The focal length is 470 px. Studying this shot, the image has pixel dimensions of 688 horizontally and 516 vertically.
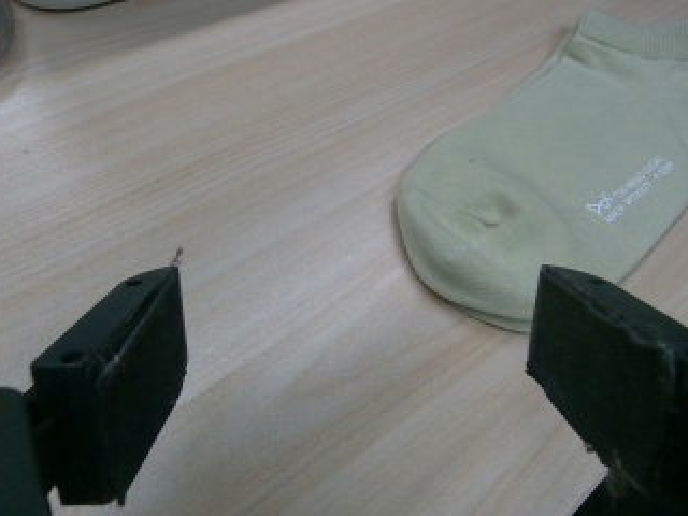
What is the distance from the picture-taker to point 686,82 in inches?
8.89

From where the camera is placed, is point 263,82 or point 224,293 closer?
point 224,293

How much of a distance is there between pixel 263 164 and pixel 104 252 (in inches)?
2.35

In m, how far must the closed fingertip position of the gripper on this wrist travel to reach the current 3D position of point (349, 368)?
0.03

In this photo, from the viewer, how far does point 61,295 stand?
5.04 inches

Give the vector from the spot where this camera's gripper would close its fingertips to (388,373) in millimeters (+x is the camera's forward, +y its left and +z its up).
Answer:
(18, -8, -25)

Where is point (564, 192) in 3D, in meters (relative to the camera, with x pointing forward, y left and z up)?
(0.178, -0.082, 0.025)

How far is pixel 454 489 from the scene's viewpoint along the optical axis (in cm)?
11.9

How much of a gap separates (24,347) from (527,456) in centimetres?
13.7

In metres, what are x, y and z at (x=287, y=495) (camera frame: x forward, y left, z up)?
(0.112, 0.014, -0.058)

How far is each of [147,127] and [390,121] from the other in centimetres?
9.0

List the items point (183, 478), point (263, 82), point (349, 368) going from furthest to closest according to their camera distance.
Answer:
point (263, 82)
point (349, 368)
point (183, 478)

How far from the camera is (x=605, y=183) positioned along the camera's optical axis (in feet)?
0.60

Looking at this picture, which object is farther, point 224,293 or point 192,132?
point 192,132

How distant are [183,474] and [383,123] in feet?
0.45

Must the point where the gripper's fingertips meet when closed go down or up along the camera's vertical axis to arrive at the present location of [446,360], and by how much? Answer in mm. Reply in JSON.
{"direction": "down", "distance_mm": 22}

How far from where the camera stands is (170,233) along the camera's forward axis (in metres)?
0.14

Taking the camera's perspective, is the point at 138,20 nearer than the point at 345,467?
No

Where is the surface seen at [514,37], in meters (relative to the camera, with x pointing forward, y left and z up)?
(0.223, -0.080, 0.104)

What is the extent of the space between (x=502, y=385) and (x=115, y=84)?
17.0 centimetres

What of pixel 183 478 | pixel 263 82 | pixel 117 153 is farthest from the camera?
pixel 263 82

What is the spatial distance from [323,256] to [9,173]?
0.345 feet

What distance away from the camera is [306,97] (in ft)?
0.60

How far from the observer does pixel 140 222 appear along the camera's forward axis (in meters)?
0.14

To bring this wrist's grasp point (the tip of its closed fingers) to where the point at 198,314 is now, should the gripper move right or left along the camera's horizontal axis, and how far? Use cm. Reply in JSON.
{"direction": "left", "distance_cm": 4.6}

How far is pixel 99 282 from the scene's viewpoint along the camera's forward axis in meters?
0.13

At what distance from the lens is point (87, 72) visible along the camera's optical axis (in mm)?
172
